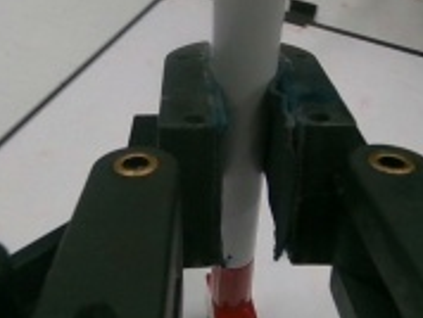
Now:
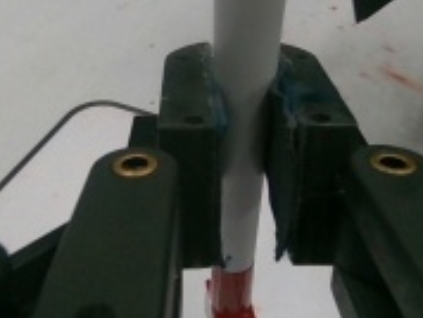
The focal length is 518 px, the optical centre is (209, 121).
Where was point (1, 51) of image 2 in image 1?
out of view
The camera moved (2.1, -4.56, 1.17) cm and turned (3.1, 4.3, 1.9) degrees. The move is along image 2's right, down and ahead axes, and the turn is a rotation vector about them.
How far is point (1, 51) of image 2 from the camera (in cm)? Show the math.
Same point in image 1: out of view, so can't triangulate
Estimated depth ≈ 31.8 cm
